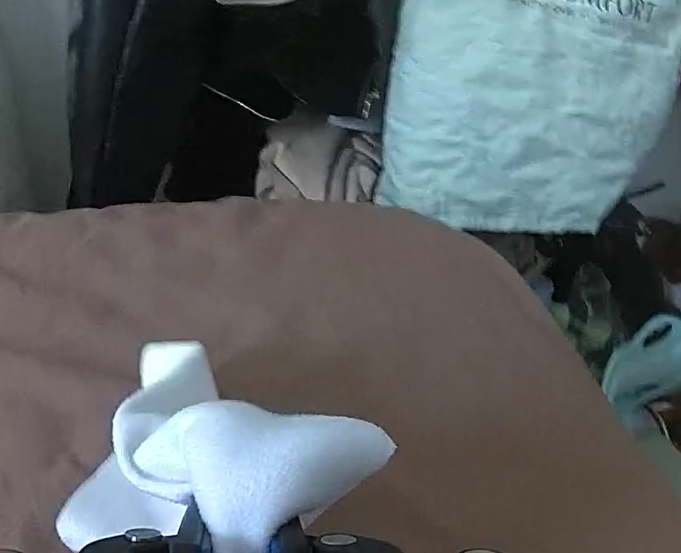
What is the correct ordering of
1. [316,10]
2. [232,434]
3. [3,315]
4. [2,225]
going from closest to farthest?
[232,434] → [3,315] → [2,225] → [316,10]

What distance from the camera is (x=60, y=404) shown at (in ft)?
0.894

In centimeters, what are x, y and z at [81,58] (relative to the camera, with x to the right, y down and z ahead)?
(-26.1, -23.6, 62.0)

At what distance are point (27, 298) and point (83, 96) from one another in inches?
14.65

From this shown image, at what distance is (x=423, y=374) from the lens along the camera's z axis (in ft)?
1.058

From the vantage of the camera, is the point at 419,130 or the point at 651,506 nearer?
the point at 651,506

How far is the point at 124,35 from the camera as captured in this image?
24.70 inches

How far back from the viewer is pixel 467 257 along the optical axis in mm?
434

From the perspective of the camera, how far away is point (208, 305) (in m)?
0.350

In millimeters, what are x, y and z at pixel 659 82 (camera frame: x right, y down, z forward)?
(422, -261, 759)

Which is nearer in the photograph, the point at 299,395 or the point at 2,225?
the point at 299,395

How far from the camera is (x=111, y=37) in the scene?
61.9cm

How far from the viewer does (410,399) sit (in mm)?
305

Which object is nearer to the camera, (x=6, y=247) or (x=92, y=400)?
(x=92, y=400)

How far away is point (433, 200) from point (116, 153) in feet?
1.176

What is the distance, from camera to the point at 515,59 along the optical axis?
2.305 feet

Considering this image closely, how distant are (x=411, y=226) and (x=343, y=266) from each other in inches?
3.16

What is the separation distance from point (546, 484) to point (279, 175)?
59.1cm

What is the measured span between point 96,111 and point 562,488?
0.585m

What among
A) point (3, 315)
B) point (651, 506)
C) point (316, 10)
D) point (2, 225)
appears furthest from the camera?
point (316, 10)

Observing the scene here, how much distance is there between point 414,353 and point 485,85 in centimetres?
47.3

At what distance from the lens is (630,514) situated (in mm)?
256

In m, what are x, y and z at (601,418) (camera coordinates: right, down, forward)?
(0.135, 0.068, 0.310)
